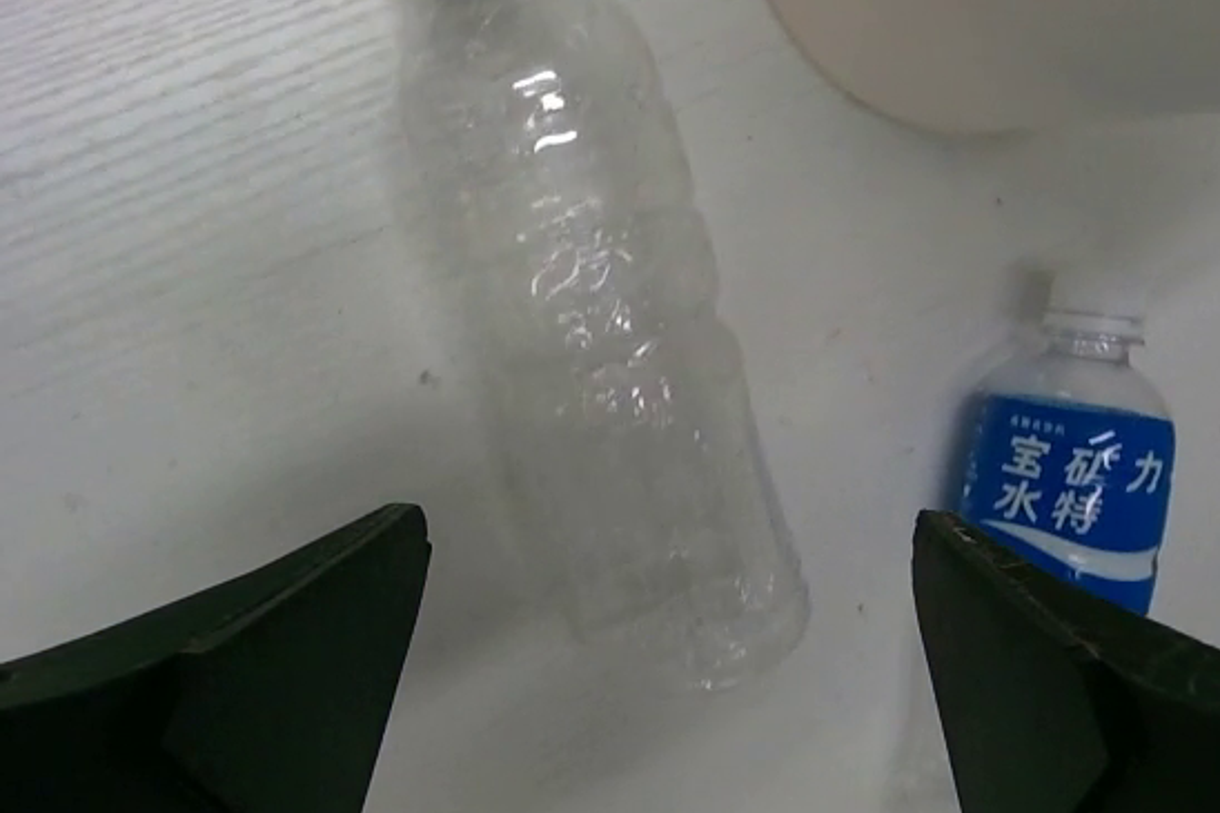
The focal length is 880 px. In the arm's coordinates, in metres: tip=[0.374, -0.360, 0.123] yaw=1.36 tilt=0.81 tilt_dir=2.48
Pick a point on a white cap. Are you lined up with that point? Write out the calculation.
White cap: pixel (1096, 299)
Spot straight below the gripper: (545, 443)
Gap right in the image ≈ 0.178 m
Gap up in the image ≈ 0.034 m
Image right, in the arm's axes = (cos(yaw), sin(yaw)) = (cos(1.36), sin(1.36)) = (0.209, 0.978)
Image up, in the arm's axes = (-sin(yaw), cos(yaw)) = (-0.978, 0.209)
Move = gap right × image right + gap up × image up = 0.178 × (0.209, 0.978) + 0.034 × (-0.978, 0.209) = (0.004, 0.181) m
New position = tip + move = (0.374, -0.360) + (0.004, 0.181) = (0.378, -0.179) m
Distance to move = √(0.004² + 0.181²) = 0.181 m
Lined up (within 0.02 m)? 0.181 ≥ 0.02, so no
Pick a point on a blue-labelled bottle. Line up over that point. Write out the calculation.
Blue-labelled bottle: pixel (1065, 464)
Spot straight below the gripper: (545, 443)
Gap right in the image ≈ 0.158 m
Gap up in the image ≈ -0.015 m
Image right, in the arm's axes = (cos(yaw), sin(yaw)) = (cos(1.36), sin(1.36)) = (0.209, 0.978)
Image up, in the arm's axes = (-sin(yaw), cos(yaw)) = (-0.978, 0.209)
Move = gap right × image right + gap up × image up = 0.158 × (0.209, 0.978) + (-0.015) × (-0.978, 0.209) = (0.048, 0.151) m
New position = tip + move = (0.374, -0.360) + (0.048, 0.151) = (0.422, -0.209) m
Distance to move = √(0.048² + 0.151²) = 0.158 m
Lined up to begin with (within 0.02 m)? 0.158 ≥ 0.02, so no
